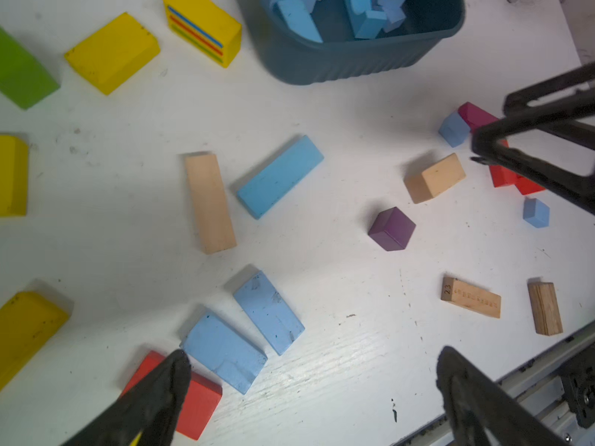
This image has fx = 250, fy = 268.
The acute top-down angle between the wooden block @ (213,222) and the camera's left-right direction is 75 degrees.
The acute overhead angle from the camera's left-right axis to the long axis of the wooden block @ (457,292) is 18 degrees.
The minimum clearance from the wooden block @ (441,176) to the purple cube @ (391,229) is 4.0 cm.
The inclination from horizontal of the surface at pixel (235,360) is 1 degree.
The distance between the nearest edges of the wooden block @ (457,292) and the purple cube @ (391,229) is 7.7 cm.
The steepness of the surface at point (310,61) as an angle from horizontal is 80 degrees.
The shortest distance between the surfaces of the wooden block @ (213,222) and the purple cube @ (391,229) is 13.0 cm.
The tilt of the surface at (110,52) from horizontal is 0 degrees.
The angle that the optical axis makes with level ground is 71 degrees.
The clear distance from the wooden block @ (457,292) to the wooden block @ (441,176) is 8.4 cm.
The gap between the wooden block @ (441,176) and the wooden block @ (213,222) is 19.5 cm.
